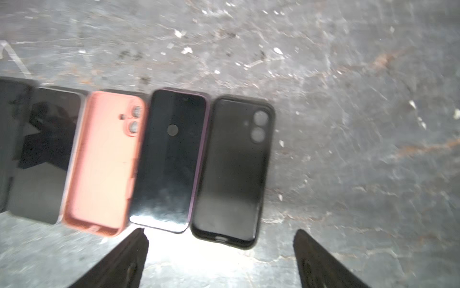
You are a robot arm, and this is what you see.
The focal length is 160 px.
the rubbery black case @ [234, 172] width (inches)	2.9
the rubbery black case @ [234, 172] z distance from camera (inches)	7.3
